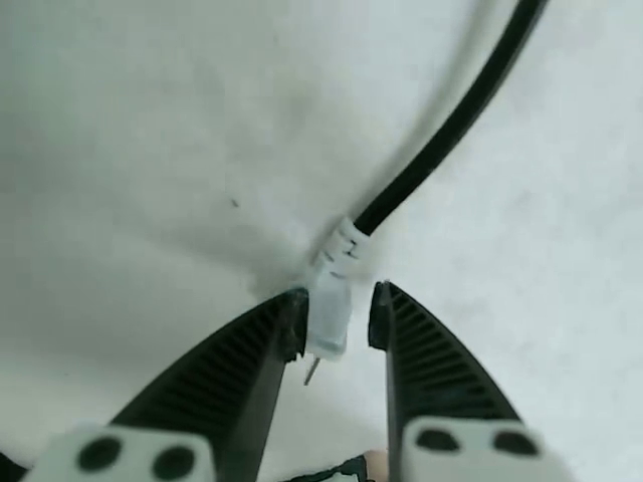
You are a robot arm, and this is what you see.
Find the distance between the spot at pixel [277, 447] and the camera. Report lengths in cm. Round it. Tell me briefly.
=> From where the picture was taken, the spot at pixel [277, 447] is about 18 centimetres away.
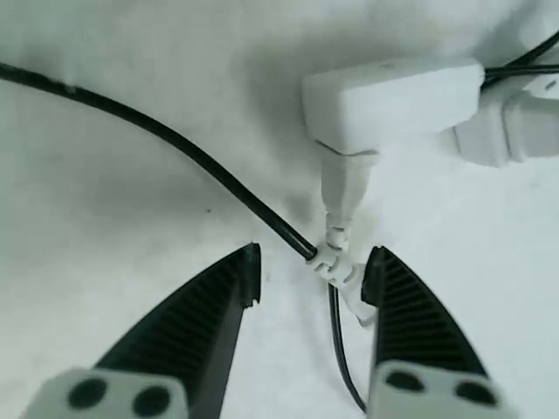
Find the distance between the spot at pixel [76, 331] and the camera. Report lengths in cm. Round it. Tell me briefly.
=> From where the picture was taken, the spot at pixel [76, 331] is about 13 centimetres away.
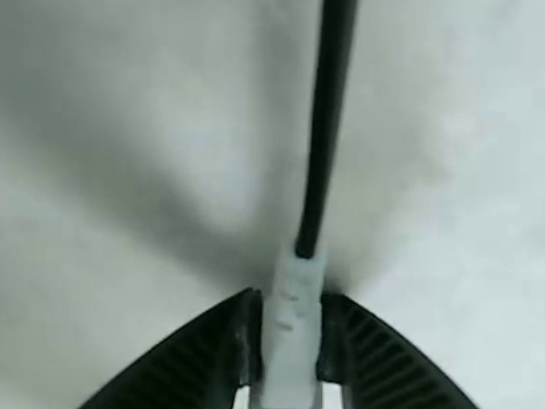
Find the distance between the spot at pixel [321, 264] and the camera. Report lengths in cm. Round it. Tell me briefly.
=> From where the picture was taken, the spot at pixel [321, 264] is about 11 centimetres away.
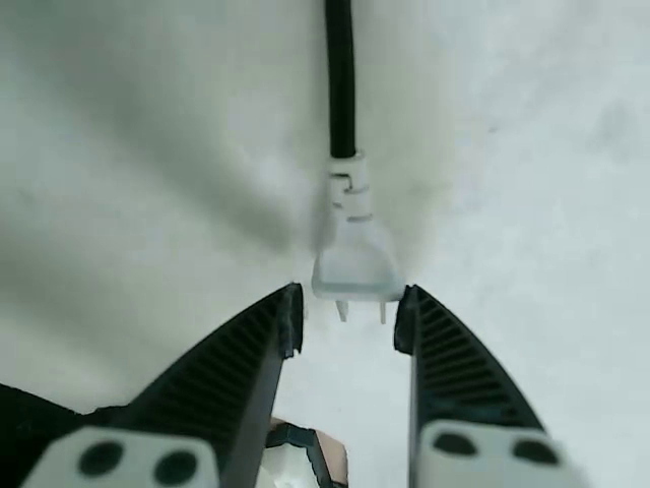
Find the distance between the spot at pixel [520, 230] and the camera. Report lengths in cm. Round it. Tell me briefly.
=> From where the picture was taken, the spot at pixel [520, 230] is about 11 centimetres away.
